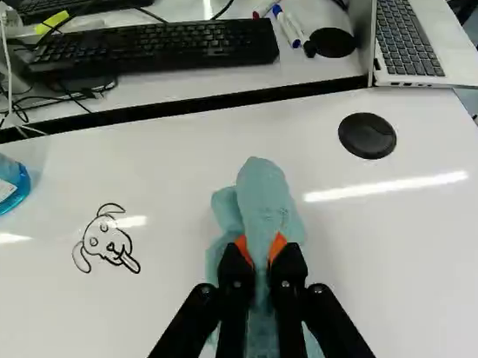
Q: If the robot kept only the right half of the image, would the round black disc at pixel x=368, y=135 still be visible?
A: yes
Q: With the camera looking straight north, which compass direction, east or west, leads from the round black disc at pixel x=368, y=135 toward the open silver laptop at pixel x=473, y=73?
A: east
